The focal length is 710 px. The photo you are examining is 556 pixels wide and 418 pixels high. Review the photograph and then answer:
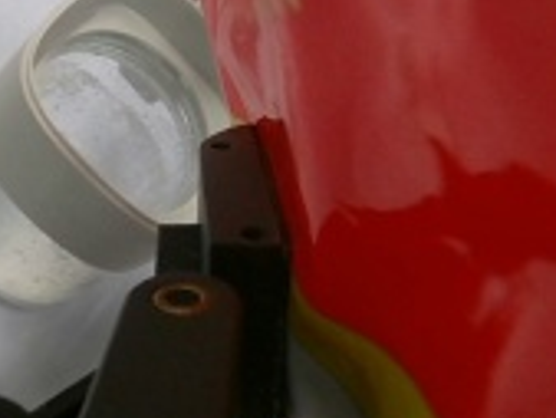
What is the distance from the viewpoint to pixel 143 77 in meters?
0.233

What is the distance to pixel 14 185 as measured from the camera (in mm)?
189

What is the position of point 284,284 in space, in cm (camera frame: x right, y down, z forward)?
(0.0, 0.9, 8.4)

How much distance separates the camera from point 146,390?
0.060 metres

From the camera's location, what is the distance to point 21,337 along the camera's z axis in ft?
0.831

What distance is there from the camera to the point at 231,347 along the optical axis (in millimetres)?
67

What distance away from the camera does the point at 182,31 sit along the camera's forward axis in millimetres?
225

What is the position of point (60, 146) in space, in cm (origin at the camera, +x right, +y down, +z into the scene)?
(-5.4, -1.6, 17.2)

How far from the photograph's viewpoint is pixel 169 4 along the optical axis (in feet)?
0.714

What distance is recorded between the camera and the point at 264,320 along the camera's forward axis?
8.4cm

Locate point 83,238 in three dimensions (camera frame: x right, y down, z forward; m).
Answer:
(-0.054, 0.008, 0.194)

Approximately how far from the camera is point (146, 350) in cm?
6.5

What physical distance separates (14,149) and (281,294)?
12.2cm
